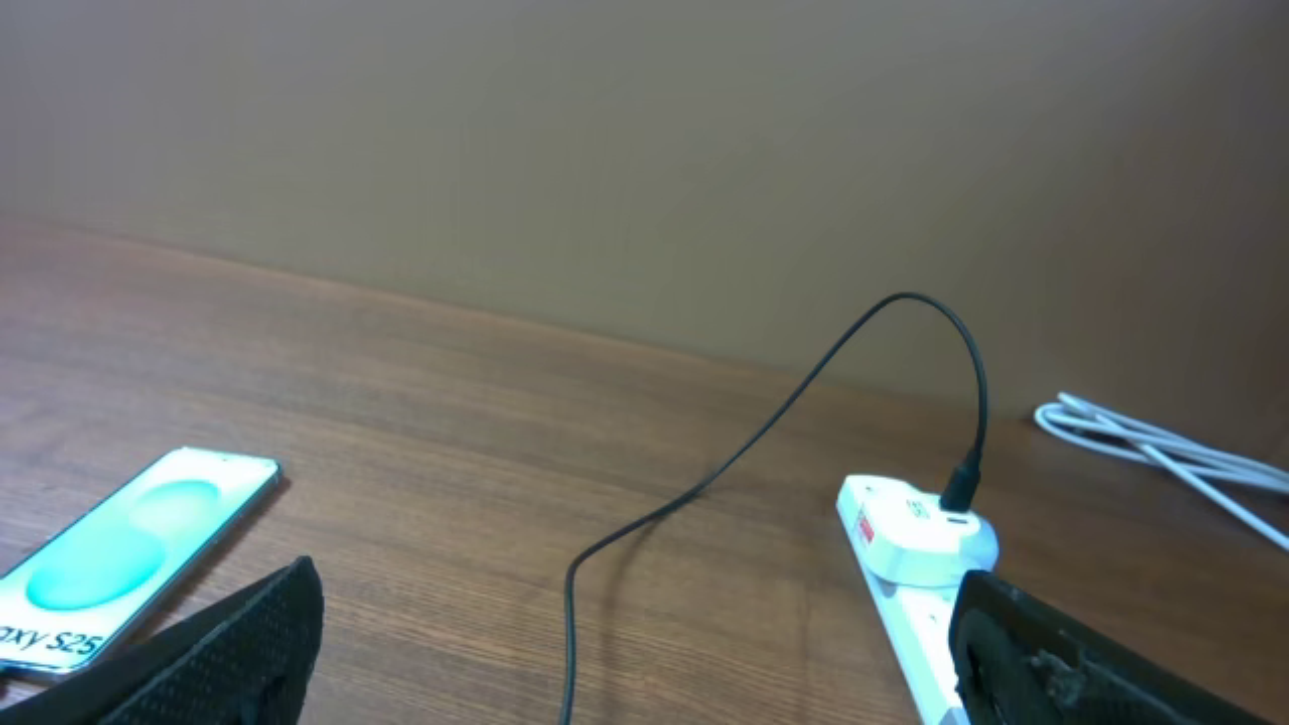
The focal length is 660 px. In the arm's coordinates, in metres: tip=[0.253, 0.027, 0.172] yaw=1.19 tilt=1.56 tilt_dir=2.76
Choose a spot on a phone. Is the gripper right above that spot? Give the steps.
Phone: at (83, 591)
Where the gripper would land: below the image
Offset right in the image ≈ -0.219 m
Offset up in the image ≈ 0.140 m
Image right, in the arm's axes = (cos(yaw), sin(yaw)) = (cos(1.19), sin(1.19)) = (0.372, 0.928)
Image up, in the arm's axes = (-sin(yaw), cos(yaw)) = (-0.928, 0.372)
Move = offset right · image right + offset up · image up = -0.219 · (0.372, 0.928) + 0.140 · (-0.928, 0.372) = (-0.211, -0.151) m
Target = tip + move = (0.253, 0.027) + (-0.211, -0.151) = (0.042, -0.124) m
Distance to move = √((-0.211)² + (-0.151)²) = 0.259 m
Lined up (within 0.02 m)? 0.259 ≥ 0.02, so no
